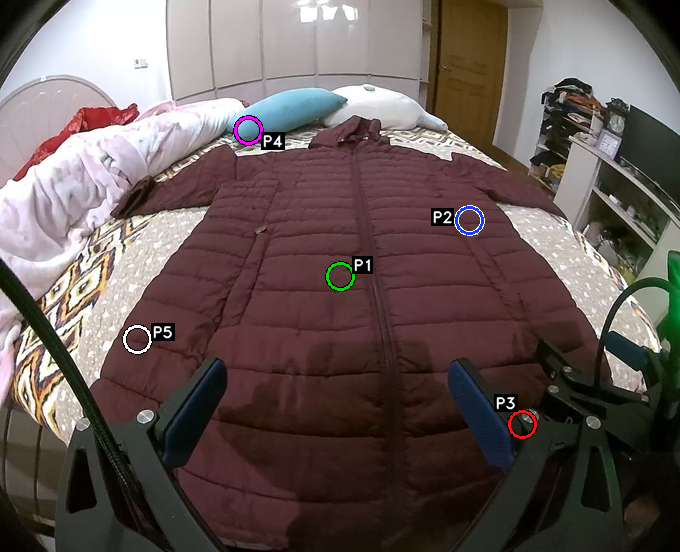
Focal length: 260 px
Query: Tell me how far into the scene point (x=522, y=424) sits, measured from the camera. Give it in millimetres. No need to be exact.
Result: 58mm
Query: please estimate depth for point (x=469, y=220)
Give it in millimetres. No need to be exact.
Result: 349mm
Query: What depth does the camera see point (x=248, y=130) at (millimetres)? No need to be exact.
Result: 727mm
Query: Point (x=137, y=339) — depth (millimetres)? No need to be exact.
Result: 196mm
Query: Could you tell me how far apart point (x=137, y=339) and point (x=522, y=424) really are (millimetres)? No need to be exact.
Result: 289mm
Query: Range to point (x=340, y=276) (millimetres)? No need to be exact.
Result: 270mm
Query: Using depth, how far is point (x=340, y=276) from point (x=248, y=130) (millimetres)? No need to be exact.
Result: 743mm
